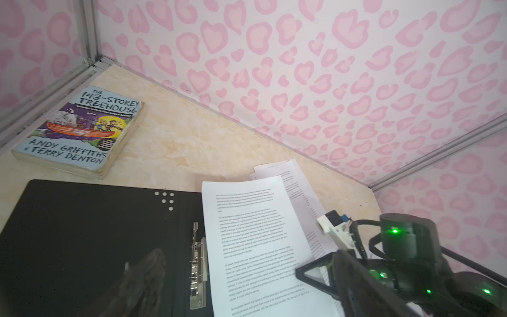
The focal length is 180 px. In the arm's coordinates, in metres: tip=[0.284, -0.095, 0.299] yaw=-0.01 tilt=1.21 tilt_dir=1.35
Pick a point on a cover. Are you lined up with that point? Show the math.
Cover: at (74, 139)
Going straight down, the gripper lands at: (159, 297)
Offset right in the image ≈ -0.215 m
Offset up in the image ≈ 0.219 m
Image right, in the arm's axes = (cos(yaw), sin(yaw)) = (cos(-0.01), sin(-0.01)) = (1.000, -0.010)
Image up, in the arm's axes = (-sin(yaw), cos(yaw)) = (0.010, 1.000)
Move = offset right × image right + offset up × image up = -0.215 × (1.000, -0.010) + 0.219 × (0.010, 1.000) = (-0.213, 0.221) m
Target = tip + move = (0.284, -0.095) + (-0.213, 0.221) = (0.071, 0.126) m
Length of the move = √((-0.213)² + 0.221²) = 0.307 m
Lined up (within 0.02 m)? 0.307 ≥ 0.02, so no
